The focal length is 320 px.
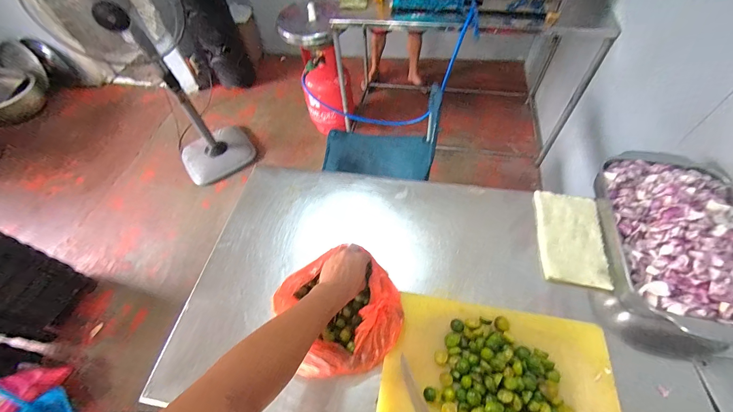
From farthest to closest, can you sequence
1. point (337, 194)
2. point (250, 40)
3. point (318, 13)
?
point (250, 40) → point (318, 13) → point (337, 194)

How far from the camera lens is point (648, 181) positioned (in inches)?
27.77

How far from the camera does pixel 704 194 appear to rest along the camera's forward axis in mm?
641

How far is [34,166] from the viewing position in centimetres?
203.8

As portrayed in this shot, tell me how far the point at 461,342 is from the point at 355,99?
1885 mm

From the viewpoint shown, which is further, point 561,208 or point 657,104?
point 657,104

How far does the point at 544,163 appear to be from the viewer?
5.691 feet

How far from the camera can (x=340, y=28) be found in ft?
4.75

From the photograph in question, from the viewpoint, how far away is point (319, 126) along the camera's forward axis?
2.02 m

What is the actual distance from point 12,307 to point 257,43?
2038 millimetres

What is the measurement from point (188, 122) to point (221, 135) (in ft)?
0.93

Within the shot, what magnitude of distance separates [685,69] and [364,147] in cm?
108.6

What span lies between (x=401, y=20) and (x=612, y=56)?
0.84m

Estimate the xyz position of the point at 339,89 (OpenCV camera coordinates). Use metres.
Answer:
(-0.142, -0.623, 1.688)

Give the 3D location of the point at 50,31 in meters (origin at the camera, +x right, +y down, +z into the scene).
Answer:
(-1.961, -1.083, 1.959)

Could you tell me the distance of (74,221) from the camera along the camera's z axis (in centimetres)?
193.6

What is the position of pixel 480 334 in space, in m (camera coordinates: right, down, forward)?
(0.217, 0.245, 0.599)

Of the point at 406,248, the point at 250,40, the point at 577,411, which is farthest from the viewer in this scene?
the point at 250,40

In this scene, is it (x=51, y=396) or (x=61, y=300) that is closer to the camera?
(x=51, y=396)

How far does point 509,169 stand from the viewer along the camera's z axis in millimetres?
1794

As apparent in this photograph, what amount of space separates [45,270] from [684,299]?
231.1cm

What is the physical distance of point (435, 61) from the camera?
225.3 centimetres
